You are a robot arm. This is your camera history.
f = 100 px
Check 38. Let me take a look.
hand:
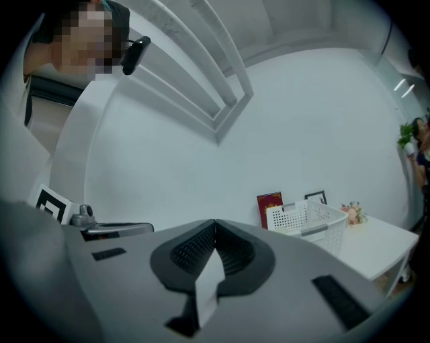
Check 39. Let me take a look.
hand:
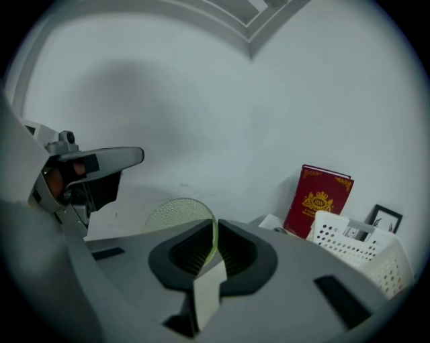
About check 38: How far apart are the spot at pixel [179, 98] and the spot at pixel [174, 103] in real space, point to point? approx 0.115m
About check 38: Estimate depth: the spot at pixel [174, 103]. About 0.610m.
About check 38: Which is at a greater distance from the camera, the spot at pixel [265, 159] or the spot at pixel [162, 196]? The spot at pixel [265, 159], by depth.
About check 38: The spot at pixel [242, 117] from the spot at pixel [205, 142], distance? Just about 0.458m.
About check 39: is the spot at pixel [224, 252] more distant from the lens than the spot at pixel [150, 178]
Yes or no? No
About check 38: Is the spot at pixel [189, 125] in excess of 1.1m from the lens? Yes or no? No
